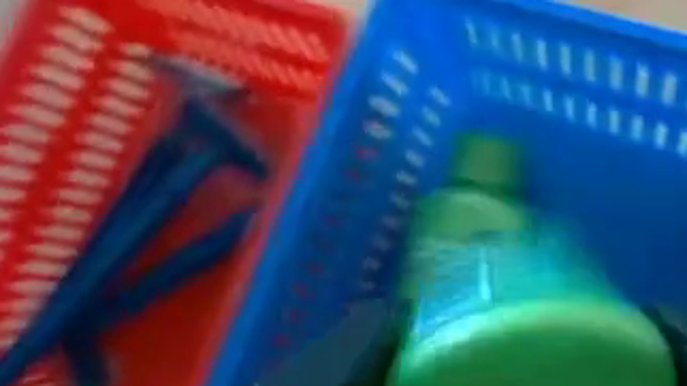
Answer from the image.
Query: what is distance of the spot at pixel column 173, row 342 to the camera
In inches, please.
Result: Roughly 9.8 in.
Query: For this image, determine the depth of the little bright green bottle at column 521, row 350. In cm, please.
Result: The camera is 8.0 cm from the little bright green bottle at column 521, row 350.
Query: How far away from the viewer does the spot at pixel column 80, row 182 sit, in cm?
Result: Estimated at 26.8 cm.
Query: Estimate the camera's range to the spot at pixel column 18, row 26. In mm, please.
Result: That's 241 mm.
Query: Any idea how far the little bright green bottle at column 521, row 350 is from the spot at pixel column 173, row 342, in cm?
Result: Estimated: 18.8 cm.
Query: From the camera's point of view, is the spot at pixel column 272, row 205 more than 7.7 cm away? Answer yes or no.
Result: Yes
